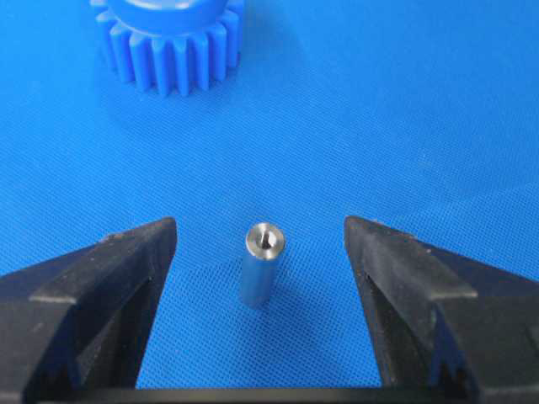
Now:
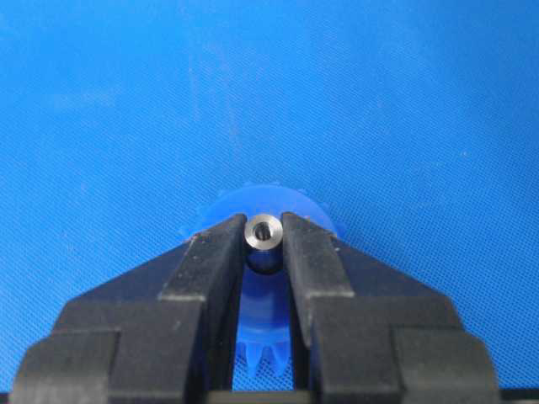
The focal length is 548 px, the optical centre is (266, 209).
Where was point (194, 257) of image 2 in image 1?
on the gripper
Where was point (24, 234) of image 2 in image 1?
out of view
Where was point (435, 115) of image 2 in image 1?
out of view
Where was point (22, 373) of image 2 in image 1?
out of view
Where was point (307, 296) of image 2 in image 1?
on the gripper
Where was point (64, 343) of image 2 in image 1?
on the gripper
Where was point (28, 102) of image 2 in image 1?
out of view
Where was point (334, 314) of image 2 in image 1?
on the gripper
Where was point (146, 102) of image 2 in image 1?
out of view
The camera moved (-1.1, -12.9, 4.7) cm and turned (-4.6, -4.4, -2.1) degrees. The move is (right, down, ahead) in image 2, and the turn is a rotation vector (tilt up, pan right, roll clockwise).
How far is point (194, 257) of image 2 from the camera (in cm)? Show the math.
In image 1: it moves with the camera, so can't triangulate
Depth ≈ 11.4 cm
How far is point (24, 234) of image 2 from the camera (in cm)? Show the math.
In image 1: out of view, so can't triangulate
Depth ≈ 21.2 cm
